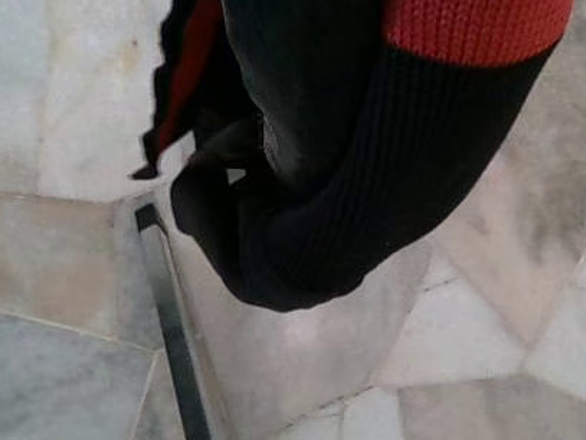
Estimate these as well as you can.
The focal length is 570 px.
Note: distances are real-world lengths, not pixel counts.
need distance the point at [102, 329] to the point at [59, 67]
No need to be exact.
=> 27 centimetres
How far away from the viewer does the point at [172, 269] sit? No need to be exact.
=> 56 centimetres
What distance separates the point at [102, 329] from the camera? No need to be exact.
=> 64 centimetres
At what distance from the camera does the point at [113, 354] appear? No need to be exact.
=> 64 centimetres
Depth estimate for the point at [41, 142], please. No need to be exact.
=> 61 centimetres
